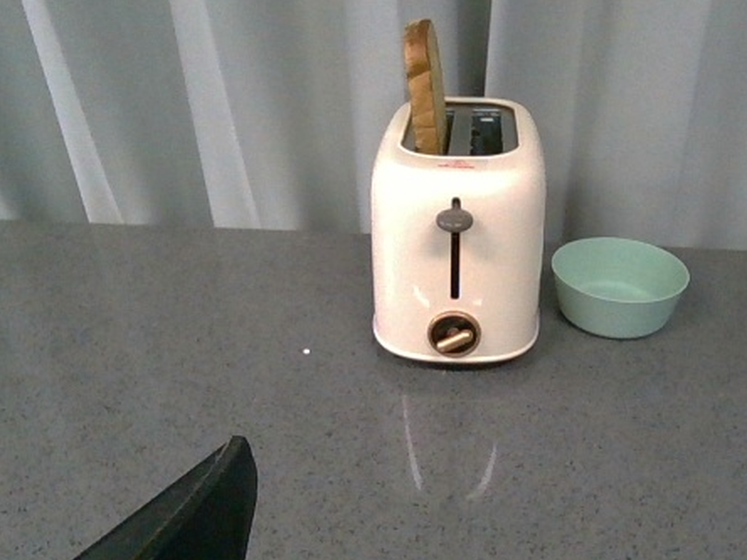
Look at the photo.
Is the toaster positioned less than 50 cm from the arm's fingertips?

yes

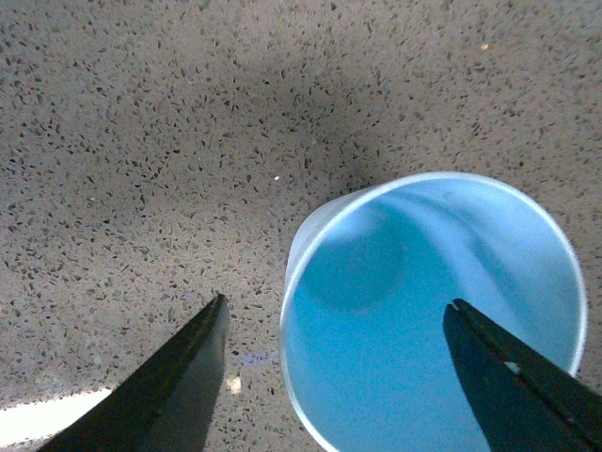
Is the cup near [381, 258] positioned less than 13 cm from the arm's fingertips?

yes

